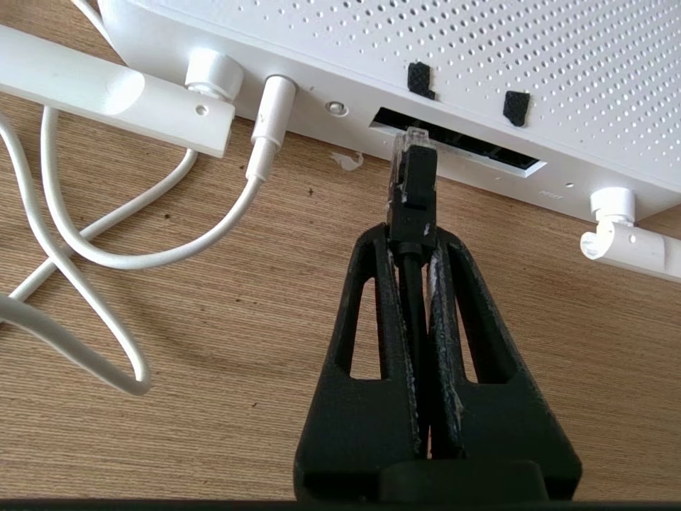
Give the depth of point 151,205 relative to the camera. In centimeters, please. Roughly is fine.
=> Approximately 13 cm.
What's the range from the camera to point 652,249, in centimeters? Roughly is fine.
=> Roughly 14 cm from the viewpoint.
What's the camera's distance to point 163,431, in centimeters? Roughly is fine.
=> 11 cm or so.
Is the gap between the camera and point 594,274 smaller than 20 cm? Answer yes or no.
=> yes
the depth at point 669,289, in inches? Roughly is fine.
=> Roughly 7 in.
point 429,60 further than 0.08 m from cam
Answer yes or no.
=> yes
